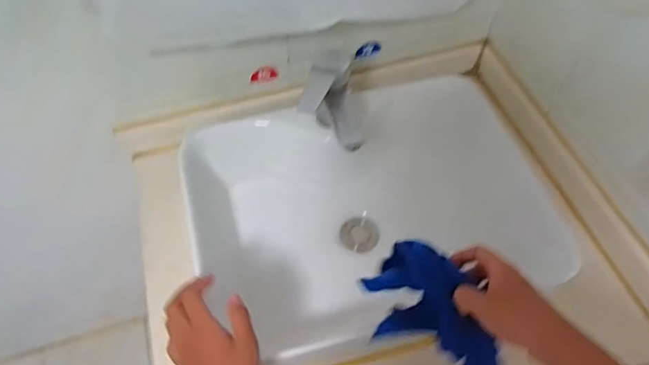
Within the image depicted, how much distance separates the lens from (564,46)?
767 mm

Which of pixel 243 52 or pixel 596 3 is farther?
pixel 243 52

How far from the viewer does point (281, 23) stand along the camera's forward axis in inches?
30.91

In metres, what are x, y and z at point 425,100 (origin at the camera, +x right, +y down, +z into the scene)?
(0.160, -0.132, 0.782)

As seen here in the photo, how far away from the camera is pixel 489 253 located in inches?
19.30

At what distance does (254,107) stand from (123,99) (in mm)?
223

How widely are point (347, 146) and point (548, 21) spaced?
0.417m

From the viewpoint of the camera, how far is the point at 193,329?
19.08 inches

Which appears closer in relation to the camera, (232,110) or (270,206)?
(270,206)

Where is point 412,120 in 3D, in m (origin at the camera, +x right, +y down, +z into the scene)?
(0.139, -0.099, 0.773)

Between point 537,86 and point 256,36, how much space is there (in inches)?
18.97

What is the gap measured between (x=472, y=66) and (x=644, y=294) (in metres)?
0.496

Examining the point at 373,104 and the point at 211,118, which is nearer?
the point at 373,104

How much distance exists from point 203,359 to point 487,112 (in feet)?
1.795

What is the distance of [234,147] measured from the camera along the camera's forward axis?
711 mm

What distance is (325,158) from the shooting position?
29.50 inches

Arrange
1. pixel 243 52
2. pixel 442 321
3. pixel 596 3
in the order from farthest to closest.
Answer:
pixel 243 52 → pixel 596 3 → pixel 442 321

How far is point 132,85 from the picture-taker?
73.9 cm

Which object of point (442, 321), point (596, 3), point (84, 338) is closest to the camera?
point (442, 321)

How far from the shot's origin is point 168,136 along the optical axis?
32.82 inches

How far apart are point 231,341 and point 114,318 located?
1.127 meters

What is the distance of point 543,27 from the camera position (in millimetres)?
796

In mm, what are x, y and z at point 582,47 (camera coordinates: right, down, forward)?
(381, -201, 734)
